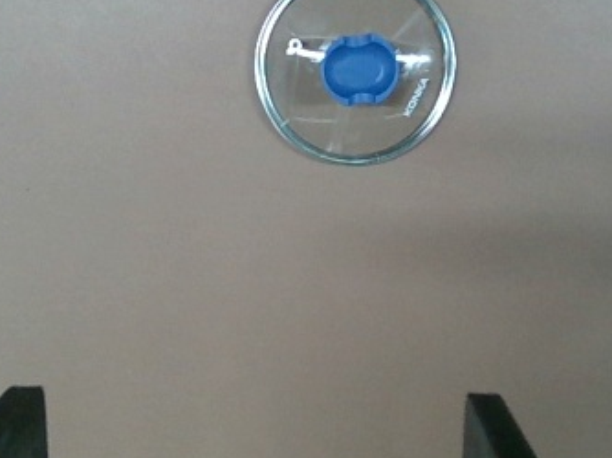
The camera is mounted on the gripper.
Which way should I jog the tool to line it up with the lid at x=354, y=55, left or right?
right
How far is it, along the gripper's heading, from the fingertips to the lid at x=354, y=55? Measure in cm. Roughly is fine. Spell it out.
forty-one centimetres
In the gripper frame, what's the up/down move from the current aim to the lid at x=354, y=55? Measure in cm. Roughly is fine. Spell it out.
up: eleven centimetres
